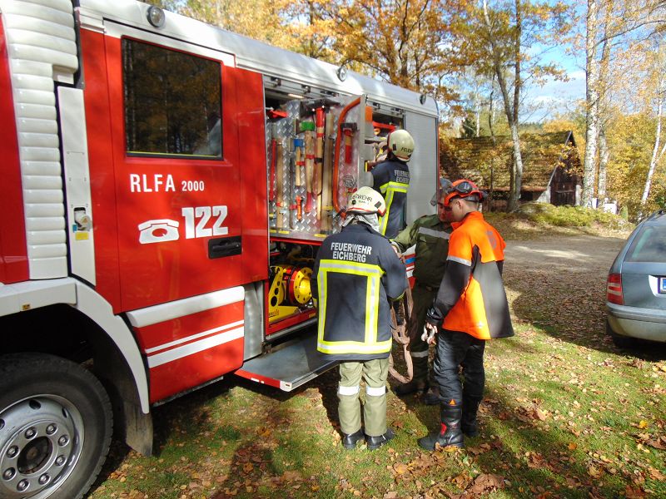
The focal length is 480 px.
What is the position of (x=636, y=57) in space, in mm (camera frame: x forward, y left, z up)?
(18734, -11954, 7559)

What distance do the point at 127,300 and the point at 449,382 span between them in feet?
7.74

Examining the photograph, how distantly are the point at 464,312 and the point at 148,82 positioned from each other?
2.68m

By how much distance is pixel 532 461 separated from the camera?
11.7 feet

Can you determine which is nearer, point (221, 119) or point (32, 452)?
point (32, 452)

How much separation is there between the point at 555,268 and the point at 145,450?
32.9ft

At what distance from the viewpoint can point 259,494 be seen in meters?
3.17

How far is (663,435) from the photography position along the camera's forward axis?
3.85 meters

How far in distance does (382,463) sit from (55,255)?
260 cm

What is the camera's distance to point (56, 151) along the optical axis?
2643 millimetres

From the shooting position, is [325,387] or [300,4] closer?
[325,387]

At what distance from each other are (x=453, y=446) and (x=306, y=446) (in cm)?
113

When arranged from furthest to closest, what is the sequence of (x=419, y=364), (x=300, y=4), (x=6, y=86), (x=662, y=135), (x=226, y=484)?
(x=662, y=135)
(x=300, y=4)
(x=419, y=364)
(x=226, y=484)
(x=6, y=86)

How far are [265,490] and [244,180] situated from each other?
88.7 inches

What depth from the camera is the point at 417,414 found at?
421 centimetres

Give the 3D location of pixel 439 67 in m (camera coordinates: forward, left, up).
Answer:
(18.39, -4.14, 7.03)

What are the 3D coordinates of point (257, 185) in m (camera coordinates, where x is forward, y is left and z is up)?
(3.88, 0.61, 0.53)

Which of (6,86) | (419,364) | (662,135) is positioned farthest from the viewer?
(662,135)

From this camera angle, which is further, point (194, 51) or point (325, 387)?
point (325, 387)

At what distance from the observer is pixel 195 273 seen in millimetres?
3420

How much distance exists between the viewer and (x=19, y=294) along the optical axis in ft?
8.11

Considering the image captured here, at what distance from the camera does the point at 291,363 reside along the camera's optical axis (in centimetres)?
414

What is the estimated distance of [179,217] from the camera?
328cm
